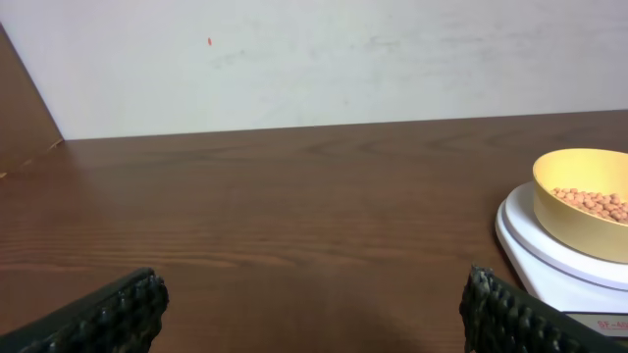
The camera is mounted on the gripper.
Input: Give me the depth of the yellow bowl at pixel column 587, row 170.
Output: It's about 30.4cm away.
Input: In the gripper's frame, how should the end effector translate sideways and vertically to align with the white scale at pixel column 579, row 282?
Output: Move the gripper 20.7cm right and 11.1cm down.
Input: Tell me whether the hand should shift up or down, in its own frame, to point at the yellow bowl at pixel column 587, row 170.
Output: It's down.
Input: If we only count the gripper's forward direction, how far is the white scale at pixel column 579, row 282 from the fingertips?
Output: Roughly 11.6cm.
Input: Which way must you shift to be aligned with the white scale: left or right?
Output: My answer: right.
